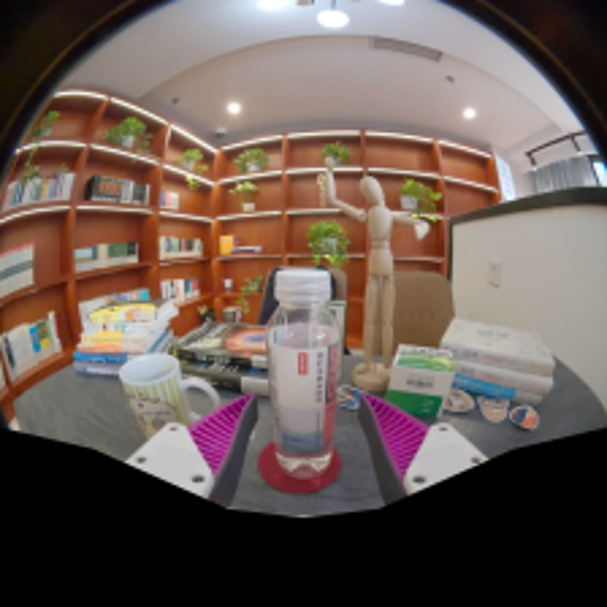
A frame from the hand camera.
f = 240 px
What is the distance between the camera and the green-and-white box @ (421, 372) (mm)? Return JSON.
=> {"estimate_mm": 255}
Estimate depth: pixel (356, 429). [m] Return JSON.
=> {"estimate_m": 0.259}
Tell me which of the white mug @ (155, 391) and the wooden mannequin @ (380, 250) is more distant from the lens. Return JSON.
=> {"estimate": "wooden mannequin"}
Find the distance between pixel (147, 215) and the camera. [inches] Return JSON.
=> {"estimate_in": 57.1}
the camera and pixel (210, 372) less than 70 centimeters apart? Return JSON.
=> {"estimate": true}
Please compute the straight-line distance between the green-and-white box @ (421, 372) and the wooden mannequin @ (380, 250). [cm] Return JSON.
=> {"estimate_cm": 18.2}
